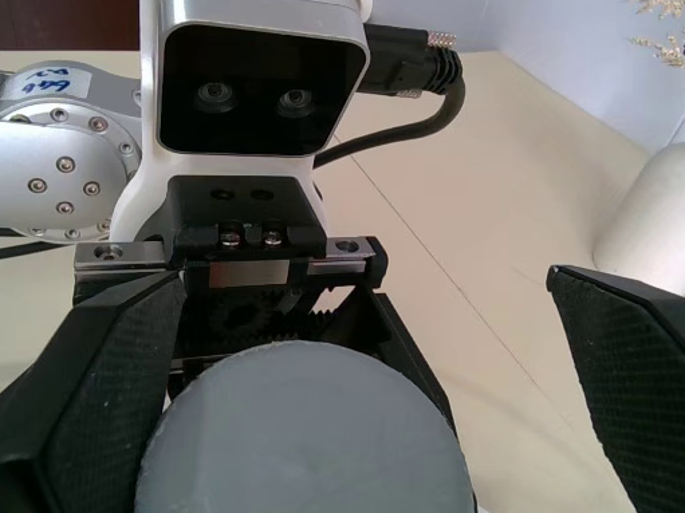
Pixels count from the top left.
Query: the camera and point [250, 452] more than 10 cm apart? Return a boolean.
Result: false
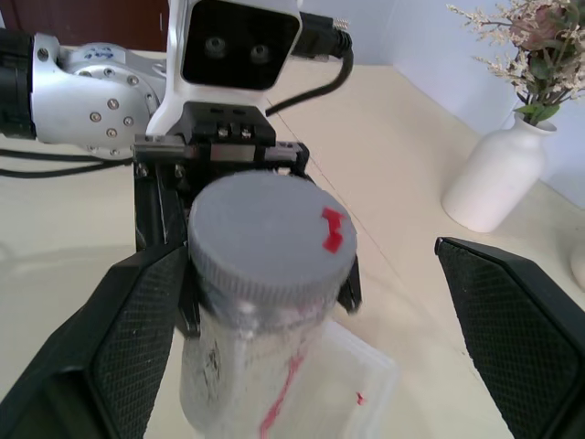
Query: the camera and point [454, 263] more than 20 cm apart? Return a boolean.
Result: false
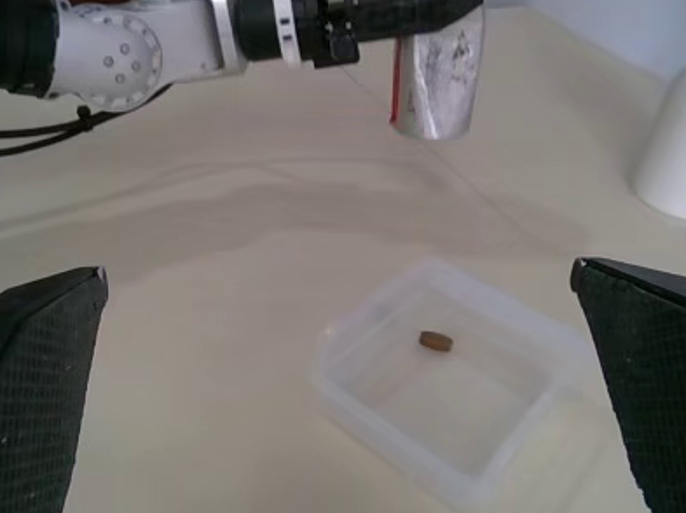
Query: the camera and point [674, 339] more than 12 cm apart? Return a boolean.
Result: false
